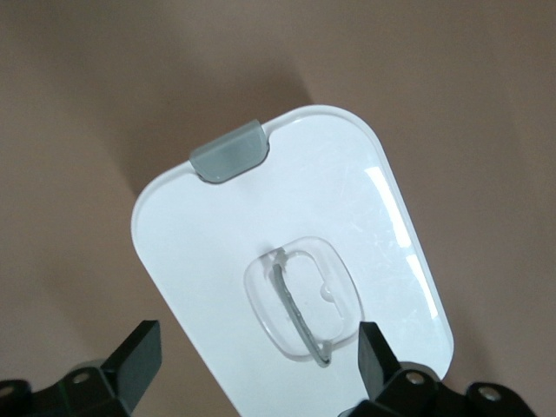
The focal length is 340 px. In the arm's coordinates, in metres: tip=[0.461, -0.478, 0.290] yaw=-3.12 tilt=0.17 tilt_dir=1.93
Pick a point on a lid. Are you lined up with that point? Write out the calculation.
Lid: at (209, 244)
Going straight down, the gripper lands at: (259, 242)
Gap right in the image ≈ -0.044 m
Gap up in the image ≈ 0.001 m
Image right, in the arm's axes = (cos(yaw), sin(yaw)) = (cos(-3.12), sin(-3.12)) = (-1.000, -0.022)
Image up, in the arm's axes = (-sin(yaw), cos(yaw)) = (0.022, -1.000)
Move = gap right × image right + gap up × image up = -0.044 × (-1.000, -0.022) + 0.001 × (0.022, -1.000) = (0.044, 0.000) m
Target = tip + move = (0.461, -0.478) + (0.044, 0.000) = (0.505, -0.478) m
Length of the move = √(0.044² + 0.000²) = 0.044 m
Lined up (within 0.02 m)? 0.044 ≥ 0.02, so no
